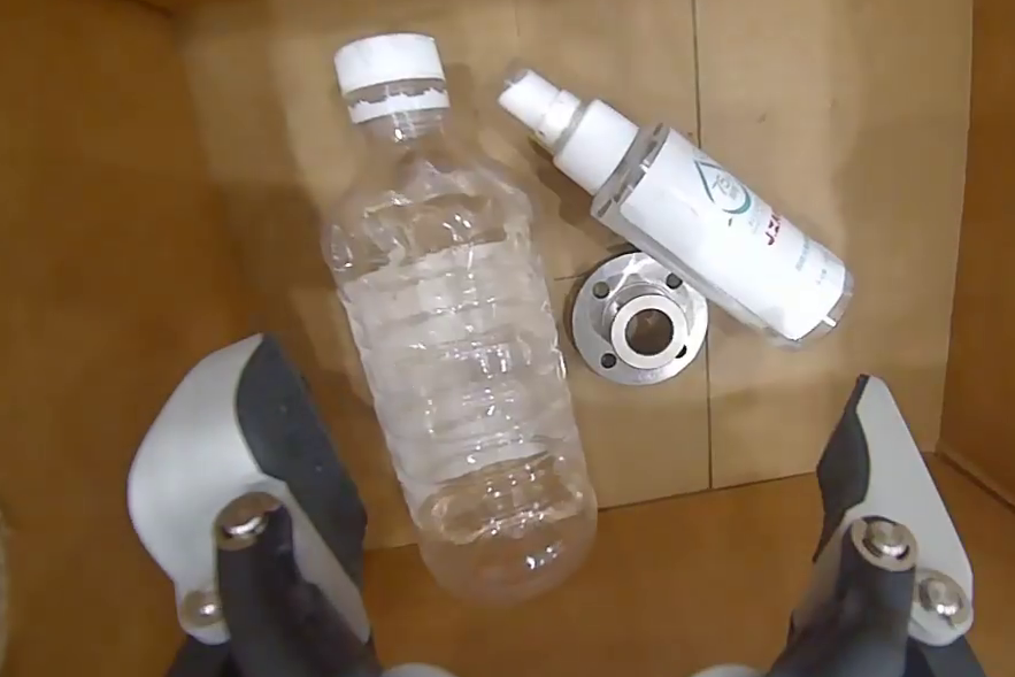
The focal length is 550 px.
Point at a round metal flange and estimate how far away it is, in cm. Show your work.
Position in the image: (640, 322)
Opposite edges: (584, 280), (686, 365)
Apparent span = √((686 - 584)² + (365 - 280)²) = 133 px
Physical span ≈ 5.4 cm
Depth = focal length · physical span / apparent span = 550 · 5.4 / 133 = 22.3 cm
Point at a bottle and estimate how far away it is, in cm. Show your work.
Position in the image: (682, 208)
Opposite edges: (639, 247), (705, 155)
Apparent span = √((705 - 639)² + (247 - 155)²) = 113 px
Physical span ≈ 3.7 cm
Depth = focal length · physical span / apparent span = 550 · 3.7 / 113 = 18.0 cm
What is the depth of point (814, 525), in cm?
22.1
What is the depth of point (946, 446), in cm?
25.9
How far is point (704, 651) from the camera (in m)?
0.172
